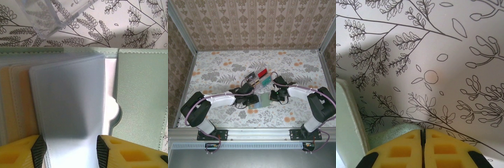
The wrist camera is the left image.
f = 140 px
Should the TCP slide left or right to align with the tan card near [27, 107]?
(A) right
(B) left
-> B
vertical gripper-frame offset to the tan card near [27, 107]?
(A) down by 24mm
(B) up by 24mm
-> B
What is the distance between the camera and the tan card near [27, 107]?
(A) 138mm
(B) 87mm
(C) 55mm
-> B
